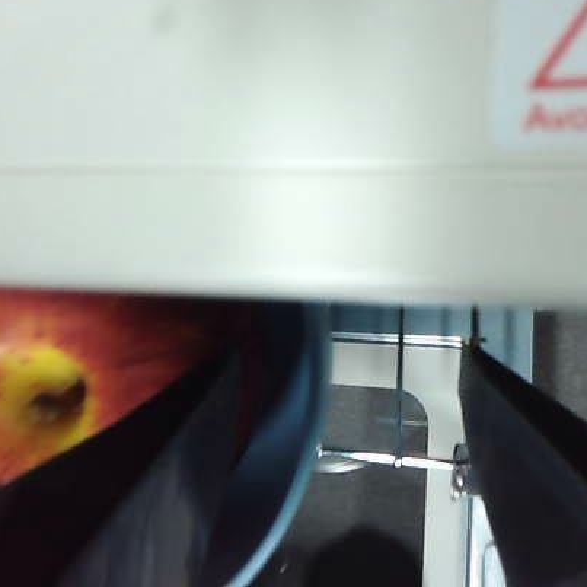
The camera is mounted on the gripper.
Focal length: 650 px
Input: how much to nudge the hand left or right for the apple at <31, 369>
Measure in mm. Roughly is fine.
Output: Roughly 66mm to the left.
